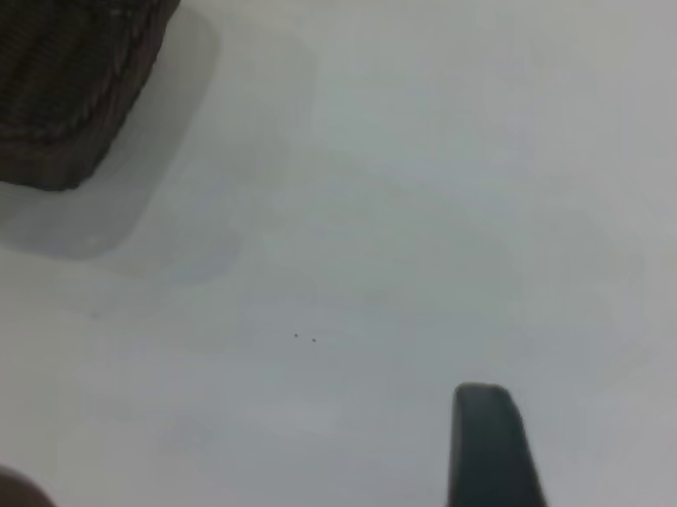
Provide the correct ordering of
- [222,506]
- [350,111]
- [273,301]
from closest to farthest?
[222,506]
[273,301]
[350,111]

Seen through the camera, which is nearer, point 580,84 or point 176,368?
point 176,368

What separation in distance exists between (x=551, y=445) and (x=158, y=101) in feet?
1.016

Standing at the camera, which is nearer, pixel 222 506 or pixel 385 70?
pixel 222 506

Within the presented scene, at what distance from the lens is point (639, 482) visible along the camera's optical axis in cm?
45.2

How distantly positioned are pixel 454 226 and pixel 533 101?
11.7 centimetres

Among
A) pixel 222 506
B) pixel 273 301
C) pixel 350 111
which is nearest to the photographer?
pixel 222 506

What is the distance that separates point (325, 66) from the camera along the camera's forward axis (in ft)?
1.852

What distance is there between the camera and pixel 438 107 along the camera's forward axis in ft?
1.832

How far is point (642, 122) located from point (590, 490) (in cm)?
25.2

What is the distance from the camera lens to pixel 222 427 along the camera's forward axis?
440 mm

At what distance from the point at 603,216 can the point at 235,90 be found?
24.4 centimetres

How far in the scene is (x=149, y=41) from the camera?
0.434m

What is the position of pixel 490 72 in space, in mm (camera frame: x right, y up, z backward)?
(103, 122, -577)

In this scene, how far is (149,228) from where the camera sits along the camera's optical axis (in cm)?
49.2

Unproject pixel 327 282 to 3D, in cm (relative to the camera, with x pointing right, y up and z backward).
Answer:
(-0.6, -1.7, -48.7)

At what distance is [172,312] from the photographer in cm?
46.8

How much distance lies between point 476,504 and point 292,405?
36.2 centimetres

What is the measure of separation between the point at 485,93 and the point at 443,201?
0.307 feet

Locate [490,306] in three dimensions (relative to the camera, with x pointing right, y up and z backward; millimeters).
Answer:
(87, -30, -491)

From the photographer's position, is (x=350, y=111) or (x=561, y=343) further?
(x=350, y=111)

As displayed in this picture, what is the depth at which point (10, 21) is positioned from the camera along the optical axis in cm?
53.5

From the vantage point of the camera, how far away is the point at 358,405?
0.454 meters
